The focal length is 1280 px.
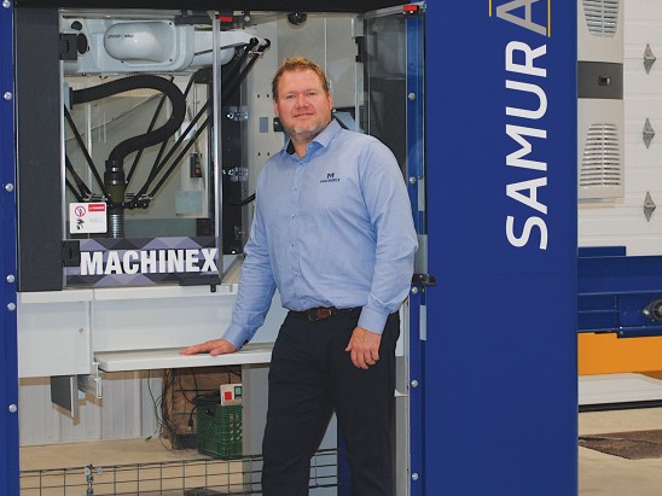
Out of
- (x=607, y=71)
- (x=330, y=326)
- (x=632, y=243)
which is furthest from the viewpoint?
(x=632, y=243)

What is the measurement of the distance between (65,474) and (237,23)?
2.28m

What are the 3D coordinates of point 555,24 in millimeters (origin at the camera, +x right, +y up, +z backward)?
(751, 749, -4245)

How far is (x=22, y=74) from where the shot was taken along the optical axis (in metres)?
3.93

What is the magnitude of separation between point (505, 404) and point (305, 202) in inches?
39.3

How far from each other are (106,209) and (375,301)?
0.99m

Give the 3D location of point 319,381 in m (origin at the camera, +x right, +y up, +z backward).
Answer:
(-0.03, -0.41, -3.96)

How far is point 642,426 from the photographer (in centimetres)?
725

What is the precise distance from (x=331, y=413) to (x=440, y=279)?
571 mm

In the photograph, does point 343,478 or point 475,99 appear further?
point 343,478

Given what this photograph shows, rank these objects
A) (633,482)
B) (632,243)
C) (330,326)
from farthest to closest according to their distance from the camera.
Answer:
1. (632,243)
2. (633,482)
3. (330,326)

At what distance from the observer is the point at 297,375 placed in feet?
12.9

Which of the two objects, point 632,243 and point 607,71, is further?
point 632,243

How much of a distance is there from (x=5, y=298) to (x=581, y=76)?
2.25m

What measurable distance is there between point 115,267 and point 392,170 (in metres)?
0.95

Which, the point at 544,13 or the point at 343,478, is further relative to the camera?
the point at 343,478

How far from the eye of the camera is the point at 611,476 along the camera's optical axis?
19.3 feet

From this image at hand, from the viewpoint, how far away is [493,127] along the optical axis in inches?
166

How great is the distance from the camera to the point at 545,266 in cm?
429

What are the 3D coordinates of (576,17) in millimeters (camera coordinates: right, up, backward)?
(839, 788, -4323)

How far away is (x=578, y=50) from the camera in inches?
179

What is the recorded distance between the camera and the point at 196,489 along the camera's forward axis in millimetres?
5466

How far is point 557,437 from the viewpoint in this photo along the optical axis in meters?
4.34
